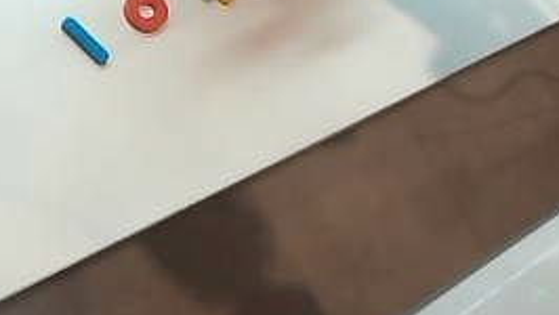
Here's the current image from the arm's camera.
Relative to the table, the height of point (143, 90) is 0 millimetres.
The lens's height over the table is 471 millimetres.
